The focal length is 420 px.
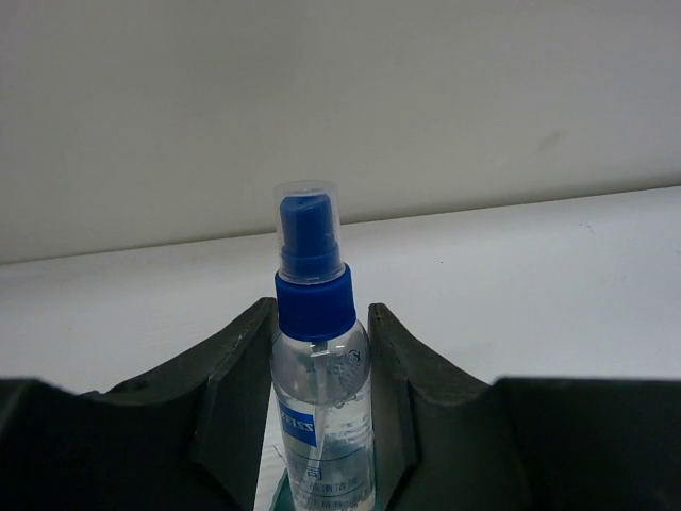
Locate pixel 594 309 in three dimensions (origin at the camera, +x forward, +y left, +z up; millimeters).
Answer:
(389, -244, -45)

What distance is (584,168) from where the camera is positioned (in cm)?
44.0

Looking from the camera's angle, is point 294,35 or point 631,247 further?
point 631,247

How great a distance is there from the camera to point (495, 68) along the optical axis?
299mm

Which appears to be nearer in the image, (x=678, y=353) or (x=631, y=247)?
(x=678, y=353)

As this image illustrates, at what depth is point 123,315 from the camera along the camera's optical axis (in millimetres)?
316

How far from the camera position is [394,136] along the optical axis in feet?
1.07

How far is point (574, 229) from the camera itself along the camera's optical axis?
446 mm

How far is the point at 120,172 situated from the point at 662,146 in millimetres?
534

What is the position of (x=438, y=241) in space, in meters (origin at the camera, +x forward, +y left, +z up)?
(0.407, -0.100, 0.020)

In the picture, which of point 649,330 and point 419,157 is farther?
point 649,330

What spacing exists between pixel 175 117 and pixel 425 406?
0.859ft

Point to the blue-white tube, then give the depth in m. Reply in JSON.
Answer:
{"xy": [319, 362], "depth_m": 0.116}

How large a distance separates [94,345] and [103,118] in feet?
0.53

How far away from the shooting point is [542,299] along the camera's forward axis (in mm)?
386

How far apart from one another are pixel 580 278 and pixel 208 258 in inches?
14.01

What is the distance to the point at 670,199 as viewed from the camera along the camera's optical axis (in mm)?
501

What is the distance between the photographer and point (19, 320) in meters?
0.30
